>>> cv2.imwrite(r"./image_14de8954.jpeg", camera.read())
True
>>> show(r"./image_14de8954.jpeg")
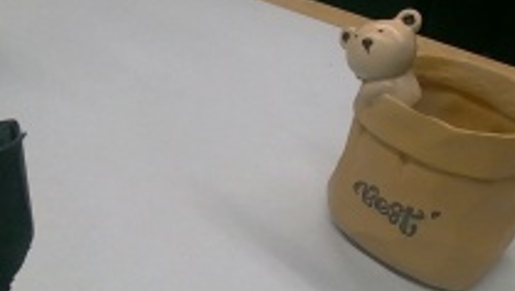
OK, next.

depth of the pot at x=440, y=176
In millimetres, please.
204 mm, roughly.
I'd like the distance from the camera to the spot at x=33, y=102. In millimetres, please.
Depth: 355 mm.
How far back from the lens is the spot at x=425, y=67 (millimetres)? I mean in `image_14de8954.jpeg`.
The camera is 251 mm from the spot at x=425, y=67.
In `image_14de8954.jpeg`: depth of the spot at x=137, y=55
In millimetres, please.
Roughly 433 mm.
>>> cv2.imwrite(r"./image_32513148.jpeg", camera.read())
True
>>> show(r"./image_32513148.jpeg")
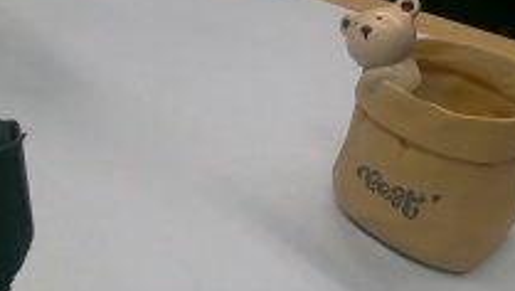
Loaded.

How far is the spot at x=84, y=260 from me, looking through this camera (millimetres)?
Somewhere near 239 mm.
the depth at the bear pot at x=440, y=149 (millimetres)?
The camera is 204 mm from the bear pot at x=440, y=149.
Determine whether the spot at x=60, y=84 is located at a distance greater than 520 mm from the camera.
No
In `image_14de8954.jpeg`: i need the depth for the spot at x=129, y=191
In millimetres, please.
280 mm from the camera.
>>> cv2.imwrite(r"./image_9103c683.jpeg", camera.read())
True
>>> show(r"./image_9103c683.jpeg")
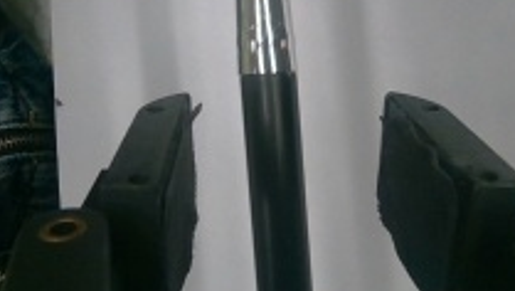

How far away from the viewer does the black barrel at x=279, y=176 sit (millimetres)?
Around 85 mm.
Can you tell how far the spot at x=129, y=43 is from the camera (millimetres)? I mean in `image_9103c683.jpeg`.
206 mm.
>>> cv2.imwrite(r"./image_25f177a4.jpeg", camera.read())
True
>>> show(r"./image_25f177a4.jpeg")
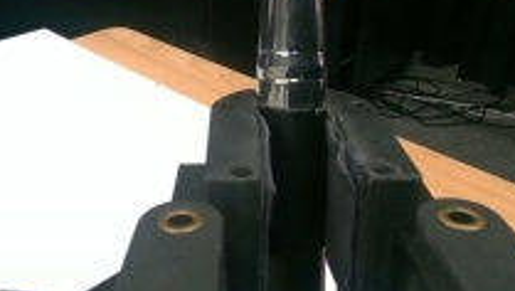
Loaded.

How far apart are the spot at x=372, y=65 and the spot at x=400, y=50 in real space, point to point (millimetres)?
It comes to 260 mm.
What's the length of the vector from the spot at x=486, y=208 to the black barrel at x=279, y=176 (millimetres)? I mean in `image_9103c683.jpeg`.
That's roughly 30 mm.
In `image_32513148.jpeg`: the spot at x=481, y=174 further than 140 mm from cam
Yes
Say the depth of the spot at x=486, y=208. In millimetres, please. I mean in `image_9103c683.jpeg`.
It's 72 mm away.
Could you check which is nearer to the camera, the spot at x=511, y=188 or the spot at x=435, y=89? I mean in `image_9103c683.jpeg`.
The spot at x=511, y=188 is nearer.
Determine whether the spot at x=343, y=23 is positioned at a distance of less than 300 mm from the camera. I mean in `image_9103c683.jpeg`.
Yes
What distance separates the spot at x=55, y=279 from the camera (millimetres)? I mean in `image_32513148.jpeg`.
Looks like 230 mm.
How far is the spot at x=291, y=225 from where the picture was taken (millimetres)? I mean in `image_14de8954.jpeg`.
Estimated at 265 mm.
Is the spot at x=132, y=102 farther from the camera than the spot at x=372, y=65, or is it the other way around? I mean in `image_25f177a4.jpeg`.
My answer is the spot at x=372, y=65.
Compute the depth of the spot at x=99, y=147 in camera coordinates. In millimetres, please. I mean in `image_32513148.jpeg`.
Close to 312 mm.
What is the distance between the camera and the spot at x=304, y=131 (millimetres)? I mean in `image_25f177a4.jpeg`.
Somewhere near 97 mm.
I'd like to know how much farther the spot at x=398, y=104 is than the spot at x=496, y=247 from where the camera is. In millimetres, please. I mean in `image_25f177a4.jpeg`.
About 1819 mm.
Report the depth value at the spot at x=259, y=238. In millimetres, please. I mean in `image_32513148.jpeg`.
It's about 253 mm away.
